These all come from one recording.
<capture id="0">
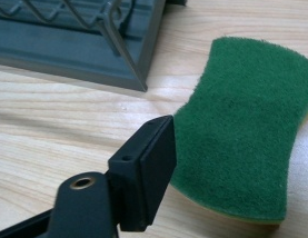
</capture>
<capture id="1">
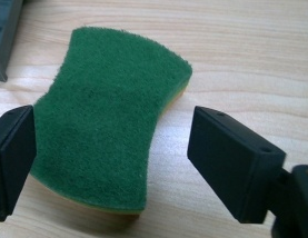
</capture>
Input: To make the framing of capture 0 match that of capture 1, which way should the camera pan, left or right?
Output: Right
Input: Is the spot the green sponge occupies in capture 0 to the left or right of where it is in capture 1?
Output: Right
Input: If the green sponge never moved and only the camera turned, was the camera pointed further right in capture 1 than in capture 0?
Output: Yes
